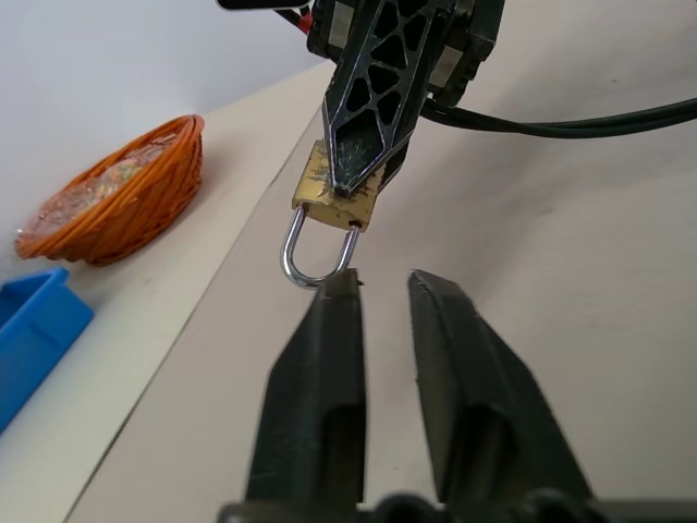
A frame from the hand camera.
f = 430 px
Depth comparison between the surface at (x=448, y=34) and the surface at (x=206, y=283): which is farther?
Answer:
the surface at (x=206, y=283)
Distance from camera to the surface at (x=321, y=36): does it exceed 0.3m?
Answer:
no
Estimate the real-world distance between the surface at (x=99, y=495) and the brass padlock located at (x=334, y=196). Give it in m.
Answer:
~0.257m
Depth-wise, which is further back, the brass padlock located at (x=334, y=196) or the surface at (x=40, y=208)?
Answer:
the surface at (x=40, y=208)
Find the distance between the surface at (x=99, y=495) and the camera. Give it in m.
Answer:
~0.256m
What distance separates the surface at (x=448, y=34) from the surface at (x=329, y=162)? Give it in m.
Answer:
~0.058m
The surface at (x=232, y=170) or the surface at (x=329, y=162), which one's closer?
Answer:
the surface at (x=329, y=162)
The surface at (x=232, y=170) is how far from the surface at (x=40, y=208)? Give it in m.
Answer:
~0.307m
